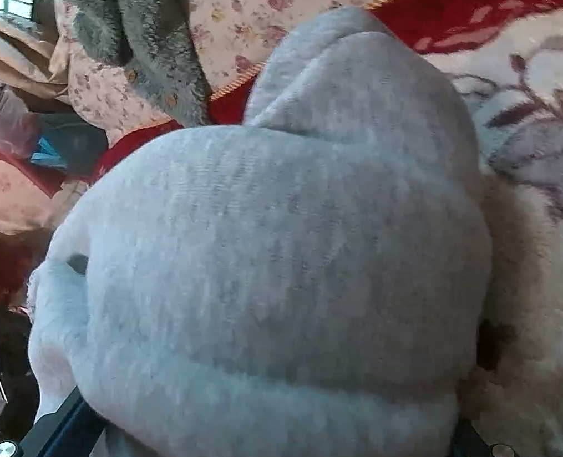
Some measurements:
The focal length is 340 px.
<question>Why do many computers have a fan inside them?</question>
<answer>The fan moves air through the computer to keep its parts from overheating.</answer>
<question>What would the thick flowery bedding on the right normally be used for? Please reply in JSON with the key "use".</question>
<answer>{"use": "keeping warm or covering a bed"}</answer>
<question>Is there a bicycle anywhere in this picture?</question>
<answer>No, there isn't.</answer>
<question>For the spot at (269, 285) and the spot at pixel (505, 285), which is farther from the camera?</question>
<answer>The spot at pixel (505, 285).</answer>
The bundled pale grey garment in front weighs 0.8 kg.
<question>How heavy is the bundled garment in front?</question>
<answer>0.8 kg</answer>
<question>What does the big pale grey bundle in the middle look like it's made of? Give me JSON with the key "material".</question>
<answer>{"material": "soft knit fabric"}</answer>
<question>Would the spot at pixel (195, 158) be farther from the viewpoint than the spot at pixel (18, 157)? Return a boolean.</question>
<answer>False</answer>
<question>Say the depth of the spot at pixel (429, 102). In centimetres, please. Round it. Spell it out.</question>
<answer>Eight centimetres.</answer>
